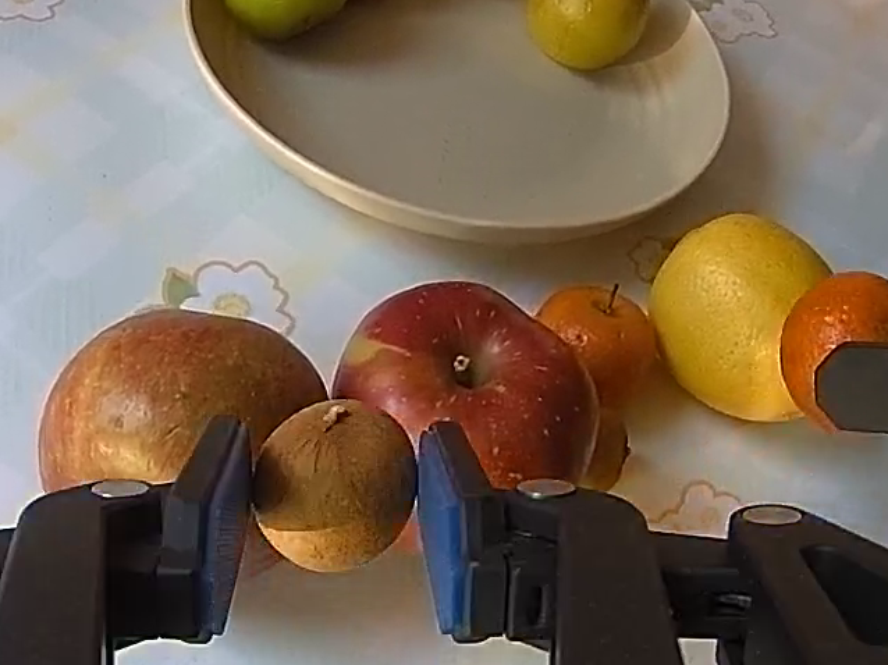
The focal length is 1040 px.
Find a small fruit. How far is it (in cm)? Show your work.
Position in the image: (336, 483)
Opposite edges: (334, 398), (334, 573)
Size in pixels = 573 - 398 = 175 px
True size ≈ 2.6 cm
Depth = focal length * true size / size in pixels = 1040 * 2.6 / 175 = 15.5 cm
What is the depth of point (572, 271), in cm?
32.0
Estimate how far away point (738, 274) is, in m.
0.264
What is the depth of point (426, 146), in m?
0.343
